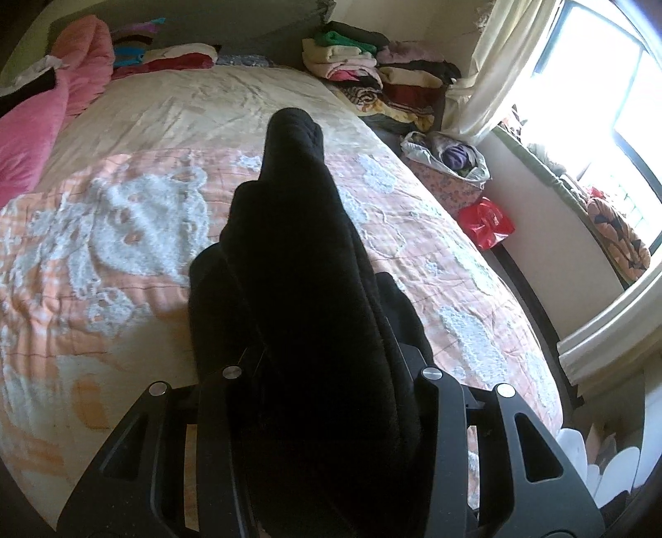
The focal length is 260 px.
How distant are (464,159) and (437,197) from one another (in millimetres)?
290

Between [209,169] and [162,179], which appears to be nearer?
[162,179]

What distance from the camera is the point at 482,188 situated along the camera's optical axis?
121.5cm

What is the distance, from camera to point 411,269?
0.373 m

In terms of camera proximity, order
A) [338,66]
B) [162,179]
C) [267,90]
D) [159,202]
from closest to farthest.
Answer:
[159,202], [162,179], [267,90], [338,66]

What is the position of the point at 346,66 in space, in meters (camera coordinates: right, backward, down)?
(0.091, -1.102, -1.093)

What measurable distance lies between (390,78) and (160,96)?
124.5cm

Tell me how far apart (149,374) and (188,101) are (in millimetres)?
785

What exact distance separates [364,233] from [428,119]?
1527 mm

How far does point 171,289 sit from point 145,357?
0.264 ft

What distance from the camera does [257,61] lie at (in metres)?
1.143

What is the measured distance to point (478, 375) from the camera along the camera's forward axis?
0.276 meters

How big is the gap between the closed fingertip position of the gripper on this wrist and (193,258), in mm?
214

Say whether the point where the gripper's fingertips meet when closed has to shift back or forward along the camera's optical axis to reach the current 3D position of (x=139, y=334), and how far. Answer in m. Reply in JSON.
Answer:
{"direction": "forward", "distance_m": 0.061}

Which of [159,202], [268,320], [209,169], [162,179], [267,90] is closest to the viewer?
[268,320]

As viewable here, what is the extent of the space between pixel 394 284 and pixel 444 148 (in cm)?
133.4

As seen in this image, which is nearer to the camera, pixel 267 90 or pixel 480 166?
pixel 267 90

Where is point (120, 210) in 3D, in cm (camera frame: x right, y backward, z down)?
(-29.7, -26.4, -7.5)

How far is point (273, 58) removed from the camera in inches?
49.35

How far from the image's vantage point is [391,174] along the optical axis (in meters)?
0.571

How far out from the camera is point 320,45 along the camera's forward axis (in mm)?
1120

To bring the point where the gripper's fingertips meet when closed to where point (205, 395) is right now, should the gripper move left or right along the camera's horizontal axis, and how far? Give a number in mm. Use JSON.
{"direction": "left", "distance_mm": 37}

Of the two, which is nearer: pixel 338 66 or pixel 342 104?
pixel 342 104

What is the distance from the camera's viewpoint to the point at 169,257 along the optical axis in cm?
25.7

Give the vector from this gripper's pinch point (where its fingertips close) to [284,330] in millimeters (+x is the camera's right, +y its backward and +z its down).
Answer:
(-15, 50, -13)

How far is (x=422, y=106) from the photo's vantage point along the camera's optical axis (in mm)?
1384

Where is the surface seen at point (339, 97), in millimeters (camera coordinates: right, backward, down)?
(52, -1191, -911)
